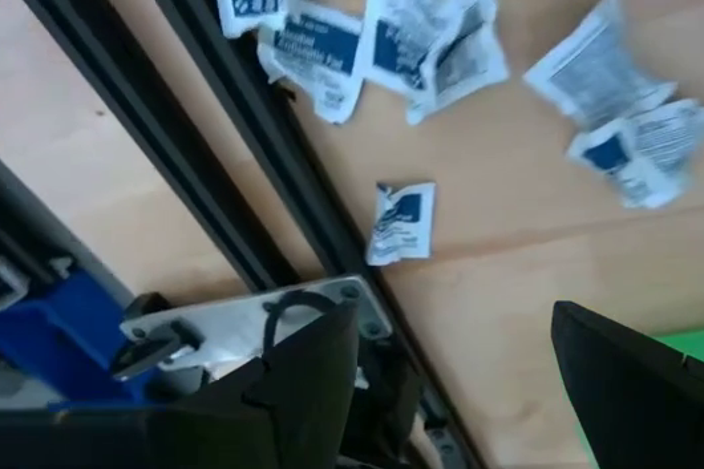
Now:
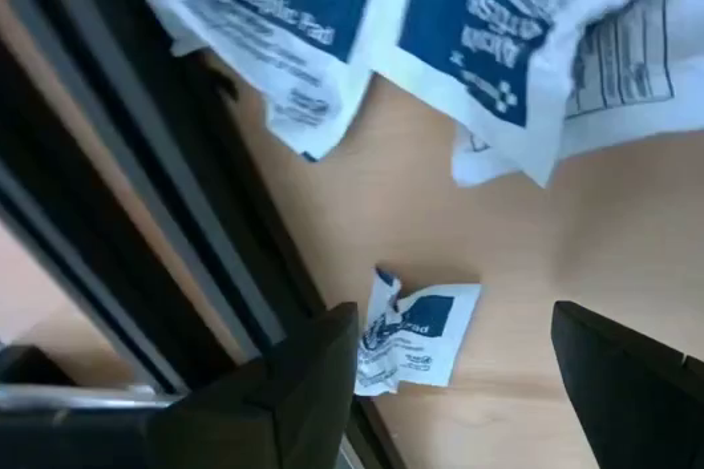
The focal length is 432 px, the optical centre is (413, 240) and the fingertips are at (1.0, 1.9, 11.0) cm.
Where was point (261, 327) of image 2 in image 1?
[329, 238]
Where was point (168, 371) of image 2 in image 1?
[263, 273]
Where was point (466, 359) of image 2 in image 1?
[437, 235]
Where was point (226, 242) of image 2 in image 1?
[306, 184]
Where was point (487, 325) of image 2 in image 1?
[444, 209]
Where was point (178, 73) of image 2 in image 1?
[270, 93]
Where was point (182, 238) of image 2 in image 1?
[282, 186]
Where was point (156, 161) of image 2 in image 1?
[268, 142]
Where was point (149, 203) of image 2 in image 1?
[262, 163]
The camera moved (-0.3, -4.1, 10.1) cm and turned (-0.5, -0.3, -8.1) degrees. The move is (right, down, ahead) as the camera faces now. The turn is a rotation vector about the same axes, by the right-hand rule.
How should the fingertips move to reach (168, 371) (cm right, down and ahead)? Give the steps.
Match in image 1: (263, 273)
Lens distortion: small
With the camera's turn undone = (263, 273) rotated by (0.5, 0.3, 8.1) degrees = (263, 248)
Disparity in y = 248 − 371 = -123 px
Pixels from centre = 248 − 240 = 8 px
Depth = (focal length × move down − pixels from centre × move ahead) / disparity = (432 × (-4.1) − 8 × 10.1) / (-123) = (-1771.2 − 80.8) / (-123) = -1852 / (-123) = 15.1 cm
Right of the camera = (x − centre x) × depth / focal length = (168 − 413) × 15.1 / 432 = -8.6 cm
Down from the camera = (y − centre y) × depth / focal length = (371 − 240) × 15.1 / 432 = 4.6 cm
Offset = (right, down, depth) − fingertips = (-8.6, 4.6, 15.1) − (1.0, 1.9, 11.0) = (-9.6, 2.7, 4.1) cm
If I closed now, would that point be between the fingertips? no
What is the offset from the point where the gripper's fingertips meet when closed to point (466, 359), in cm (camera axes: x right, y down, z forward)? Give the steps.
Match in image 1: (437, 235)
Lens distortion: small
With the camera's turn undone = (437, 235) rotated by (0.5, 0.3, 8.1) degrees = (440, 235)
Disparity in y = 235 − 359 = -124 px
Pixels from centre = 235 − 240 = -5 px
Depth = (focal length × move down − pixels from centre × move ahead) / disparity = (432 × (-4.1) − (-5) × 10.1) / (-124) = (-1771.2 − (-50.5)) / (-124) = -1720.7 / (-124) = 13.9 cm
Right of the camera = (x − centre x) × depth / focal length = (466 − 413) × 13.9 / 432 = 1.7 cm
Down from the camera = (y − centre y) × depth / focal length = (359 − 240) × 13.9 / 432 = 3.8 cm
Offset = (right, down, depth) − fingertips = (1.7, 3.8, 13.9) − (1.0, 1.9, 11.0) = (0.7, 1.9, 2.9) cm
If I closed now, would that point be between the fingertips? no
